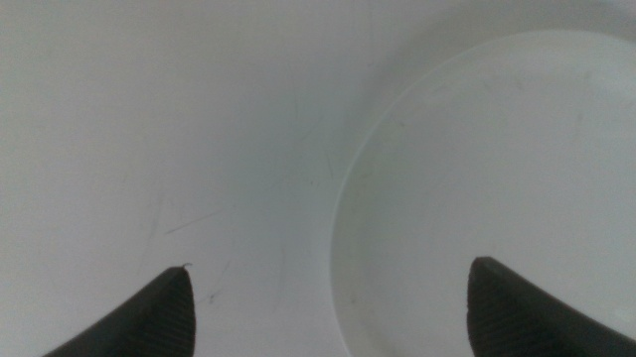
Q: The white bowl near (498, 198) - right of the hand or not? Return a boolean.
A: True
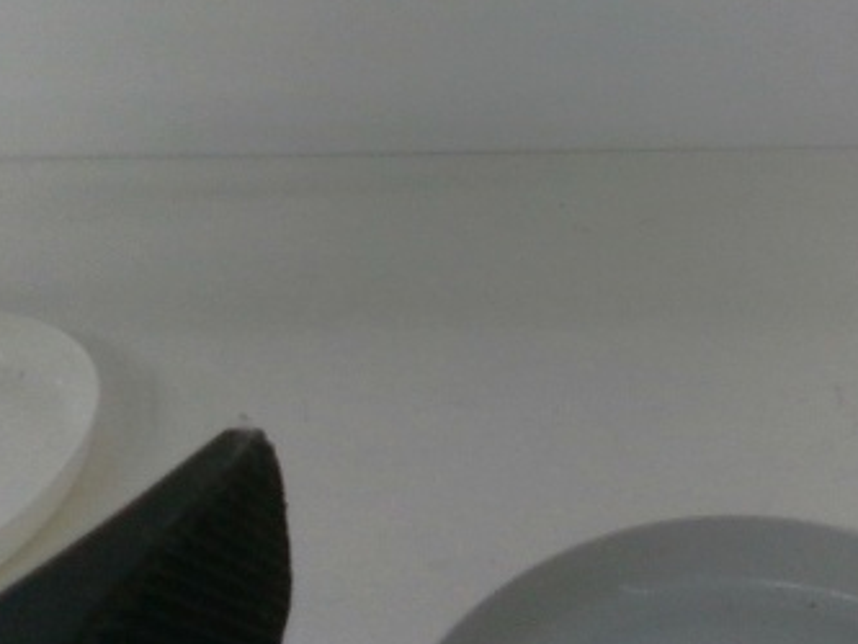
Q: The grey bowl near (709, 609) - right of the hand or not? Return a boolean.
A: True
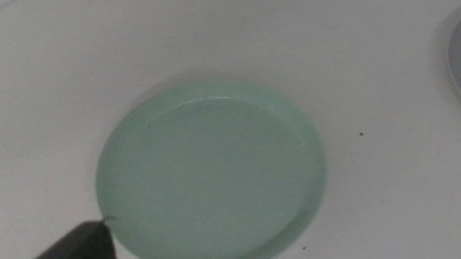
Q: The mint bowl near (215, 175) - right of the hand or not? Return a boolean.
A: False
